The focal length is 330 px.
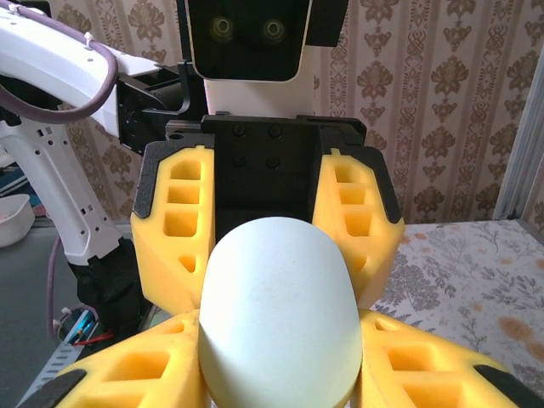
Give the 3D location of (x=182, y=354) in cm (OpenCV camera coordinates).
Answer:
(-1.9, 3.2, 6.9)

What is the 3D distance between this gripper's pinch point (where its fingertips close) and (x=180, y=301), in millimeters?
30

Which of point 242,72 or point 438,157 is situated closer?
point 242,72

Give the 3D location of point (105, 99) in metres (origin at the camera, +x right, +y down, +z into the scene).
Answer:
(-0.129, -0.080, 0.253)

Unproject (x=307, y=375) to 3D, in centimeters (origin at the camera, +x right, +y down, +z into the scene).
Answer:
(0.7, 3.7, 7.0)

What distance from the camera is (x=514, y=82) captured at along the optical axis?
24.98 inches

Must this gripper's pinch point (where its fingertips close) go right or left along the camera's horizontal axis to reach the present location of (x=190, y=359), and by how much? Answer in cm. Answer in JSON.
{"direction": "left", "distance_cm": 1.8}

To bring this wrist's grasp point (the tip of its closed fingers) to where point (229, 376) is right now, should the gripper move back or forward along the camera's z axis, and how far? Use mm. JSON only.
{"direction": "back", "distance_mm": 22}

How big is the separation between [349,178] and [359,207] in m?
0.020

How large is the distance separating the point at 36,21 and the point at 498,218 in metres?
0.897

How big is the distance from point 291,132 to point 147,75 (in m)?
0.170

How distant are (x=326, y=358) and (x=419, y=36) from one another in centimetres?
68.2

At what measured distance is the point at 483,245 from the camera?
636 millimetres

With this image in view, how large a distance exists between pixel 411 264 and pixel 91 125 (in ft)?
2.348

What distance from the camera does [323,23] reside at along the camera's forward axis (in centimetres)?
12.7

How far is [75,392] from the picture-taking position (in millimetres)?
57

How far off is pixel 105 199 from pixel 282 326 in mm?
838

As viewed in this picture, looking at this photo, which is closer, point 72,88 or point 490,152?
point 72,88

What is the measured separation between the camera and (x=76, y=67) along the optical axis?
0.900 ft

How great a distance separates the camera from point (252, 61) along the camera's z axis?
4.99 inches

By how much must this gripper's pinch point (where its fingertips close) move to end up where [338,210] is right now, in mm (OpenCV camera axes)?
(21, -33, 24)

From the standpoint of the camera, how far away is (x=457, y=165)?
72.3 cm

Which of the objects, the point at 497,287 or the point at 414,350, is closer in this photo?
the point at 414,350

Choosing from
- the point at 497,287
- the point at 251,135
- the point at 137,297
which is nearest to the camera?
the point at 251,135

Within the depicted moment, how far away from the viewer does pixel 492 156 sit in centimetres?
71.0

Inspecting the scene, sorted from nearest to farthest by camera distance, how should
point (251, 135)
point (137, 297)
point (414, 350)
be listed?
1. point (414, 350)
2. point (251, 135)
3. point (137, 297)

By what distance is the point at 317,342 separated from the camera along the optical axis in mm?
74
